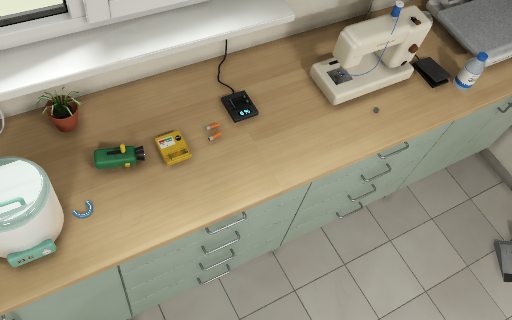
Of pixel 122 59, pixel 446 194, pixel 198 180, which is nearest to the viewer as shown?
pixel 122 59

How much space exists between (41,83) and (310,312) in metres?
1.602

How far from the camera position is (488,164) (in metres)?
2.898

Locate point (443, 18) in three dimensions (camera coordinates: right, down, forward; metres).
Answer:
(0.788, -0.595, 1.994)

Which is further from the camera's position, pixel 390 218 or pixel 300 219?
pixel 390 218

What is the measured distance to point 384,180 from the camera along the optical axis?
7.447 feet

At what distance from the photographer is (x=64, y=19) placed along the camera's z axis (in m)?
1.287

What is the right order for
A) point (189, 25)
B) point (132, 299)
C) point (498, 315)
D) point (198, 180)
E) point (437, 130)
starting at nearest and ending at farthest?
point (189, 25) < point (198, 180) < point (132, 299) < point (437, 130) < point (498, 315)

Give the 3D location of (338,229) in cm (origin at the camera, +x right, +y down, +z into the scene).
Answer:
(43.7, 36.8, 251.1)

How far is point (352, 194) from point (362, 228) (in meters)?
0.422

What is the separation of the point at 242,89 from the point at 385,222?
1256 millimetres

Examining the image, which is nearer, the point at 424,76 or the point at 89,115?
the point at 89,115

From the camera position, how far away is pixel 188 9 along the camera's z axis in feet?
4.761

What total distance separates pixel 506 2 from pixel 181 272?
1.827 meters

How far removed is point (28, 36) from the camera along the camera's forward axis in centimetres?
126.7

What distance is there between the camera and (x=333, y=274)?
2373mm

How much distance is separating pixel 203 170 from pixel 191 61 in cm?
47.3

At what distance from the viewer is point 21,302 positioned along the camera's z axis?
126.7 centimetres

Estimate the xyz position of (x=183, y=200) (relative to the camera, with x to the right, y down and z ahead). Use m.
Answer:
(-0.228, 0.128, 1.495)

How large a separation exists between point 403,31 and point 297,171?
62.6 cm

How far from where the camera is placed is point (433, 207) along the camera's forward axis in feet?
8.771

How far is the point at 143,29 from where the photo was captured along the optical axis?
1379 mm

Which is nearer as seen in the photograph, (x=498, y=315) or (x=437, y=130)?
(x=437, y=130)
